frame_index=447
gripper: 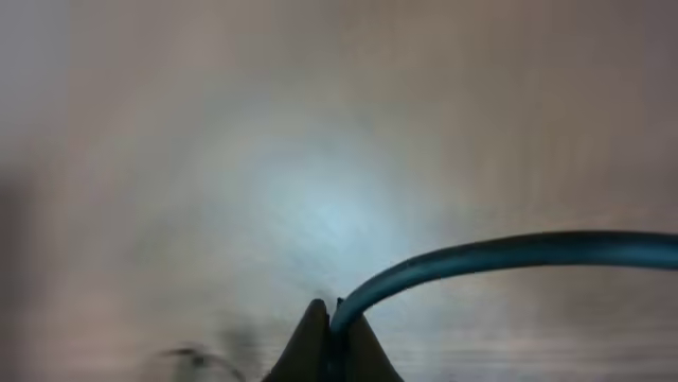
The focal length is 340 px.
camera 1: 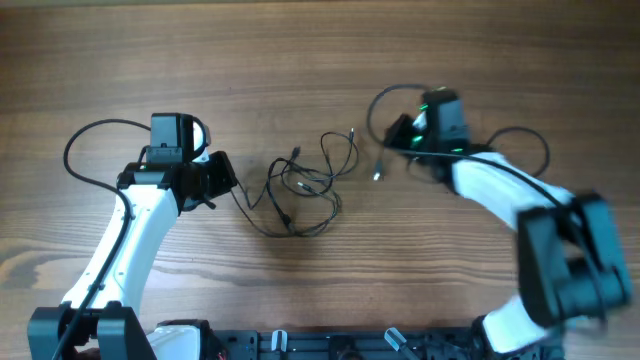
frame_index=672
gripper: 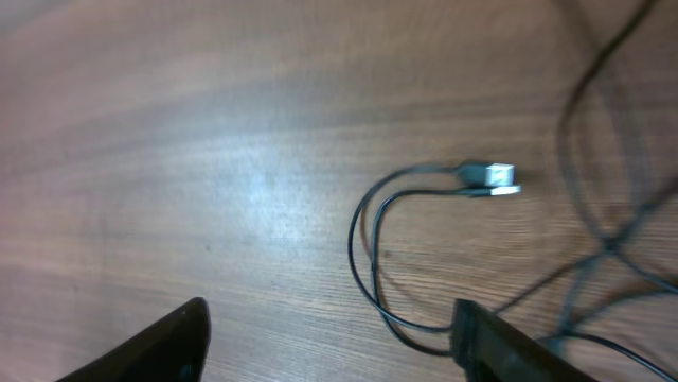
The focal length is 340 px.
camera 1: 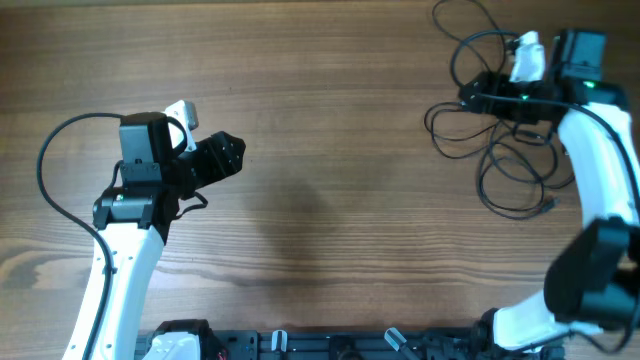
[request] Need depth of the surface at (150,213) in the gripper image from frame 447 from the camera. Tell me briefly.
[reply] 28.1 cm, roughly.
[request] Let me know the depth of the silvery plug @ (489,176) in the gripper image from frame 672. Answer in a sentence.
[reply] Its depth is about 22.0 cm.
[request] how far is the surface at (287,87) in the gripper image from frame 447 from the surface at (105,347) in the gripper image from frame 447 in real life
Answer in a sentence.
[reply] It comes to 33.2 cm.
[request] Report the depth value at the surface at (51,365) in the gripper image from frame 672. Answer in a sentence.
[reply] I'd say 41.4 cm.
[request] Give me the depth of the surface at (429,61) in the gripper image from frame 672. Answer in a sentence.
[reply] It's 24.5 cm away.
